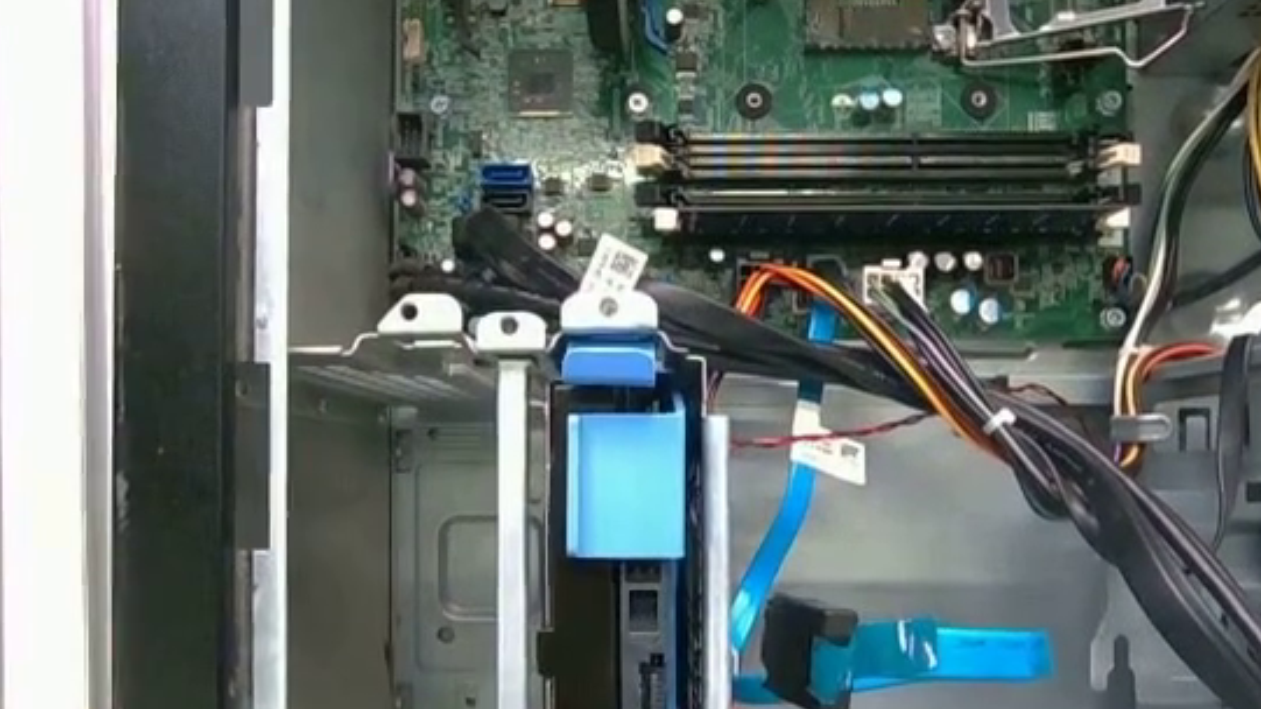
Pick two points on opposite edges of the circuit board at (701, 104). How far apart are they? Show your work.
Actual span: about 24.4 cm
Edges: (398, 101), (1128, 110)
Apparent span = sqrt((1128 - 398)^2 + (110 - 101)^2) = 730 px
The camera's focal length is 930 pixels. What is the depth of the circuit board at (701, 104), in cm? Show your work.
Depth = focal length * actual span / apparent span = 930 * 24.4 / 730 = 31.1 cm
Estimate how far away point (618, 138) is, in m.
0.310
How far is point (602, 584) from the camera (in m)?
0.172
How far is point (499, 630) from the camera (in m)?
0.171
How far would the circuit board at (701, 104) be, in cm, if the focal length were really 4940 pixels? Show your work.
Depth = focal length * actual span / apparent span = 4940 * 24.4 / 730 = 165.1 cm
